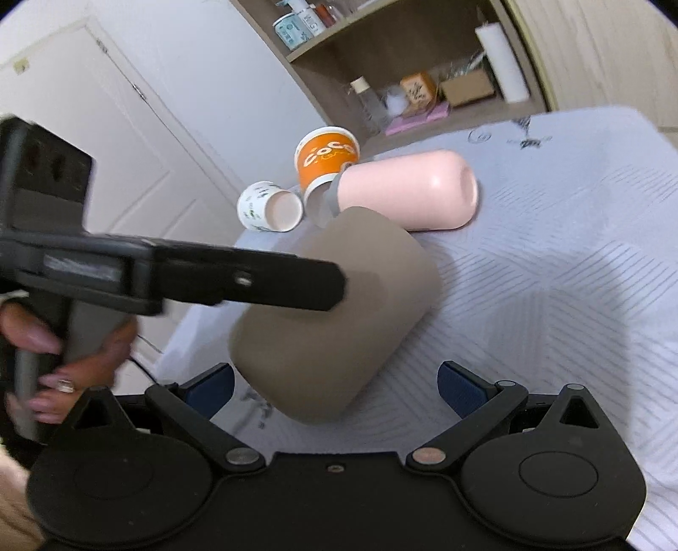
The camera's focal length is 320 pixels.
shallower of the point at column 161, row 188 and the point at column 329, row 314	The point at column 329, row 314
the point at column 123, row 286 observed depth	3.0 in
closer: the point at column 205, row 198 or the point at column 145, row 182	The point at column 145, row 182
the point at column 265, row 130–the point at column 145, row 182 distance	21.7 in
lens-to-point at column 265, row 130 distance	46.0 in
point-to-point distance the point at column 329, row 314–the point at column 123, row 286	3.3 in
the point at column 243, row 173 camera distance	55.4 in
